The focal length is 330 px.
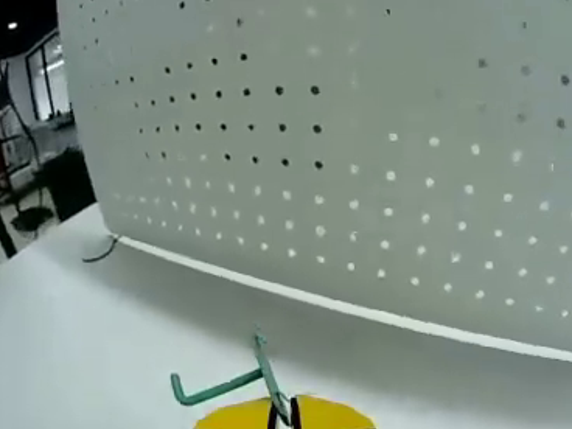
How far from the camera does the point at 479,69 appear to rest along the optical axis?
0.479 ft

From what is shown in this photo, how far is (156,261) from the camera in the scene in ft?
1.182

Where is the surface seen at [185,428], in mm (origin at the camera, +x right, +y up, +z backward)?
(-68, -142, -179)

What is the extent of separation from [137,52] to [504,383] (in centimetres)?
40.7

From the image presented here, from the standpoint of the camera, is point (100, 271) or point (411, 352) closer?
point (411, 352)

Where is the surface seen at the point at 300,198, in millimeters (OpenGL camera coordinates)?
(11, 12, -243)

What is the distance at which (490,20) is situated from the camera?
0.425 feet

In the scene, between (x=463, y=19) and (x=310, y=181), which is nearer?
(x=463, y=19)

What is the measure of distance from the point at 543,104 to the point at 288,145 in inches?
6.68

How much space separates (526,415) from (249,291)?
264 mm

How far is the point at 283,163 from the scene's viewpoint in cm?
23.7

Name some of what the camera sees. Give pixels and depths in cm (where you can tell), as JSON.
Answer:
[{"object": "green hook", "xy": [243, 380]}, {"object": "white table", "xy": [47, 389], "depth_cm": 19.6}, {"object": "white mounting plate", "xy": [435, 140], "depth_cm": 17.8}]

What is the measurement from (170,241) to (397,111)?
0.893ft

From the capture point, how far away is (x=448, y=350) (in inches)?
8.65

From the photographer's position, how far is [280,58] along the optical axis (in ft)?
0.653

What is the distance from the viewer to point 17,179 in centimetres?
329.7

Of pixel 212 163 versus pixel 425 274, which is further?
pixel 212 163

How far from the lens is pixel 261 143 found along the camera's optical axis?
237mm
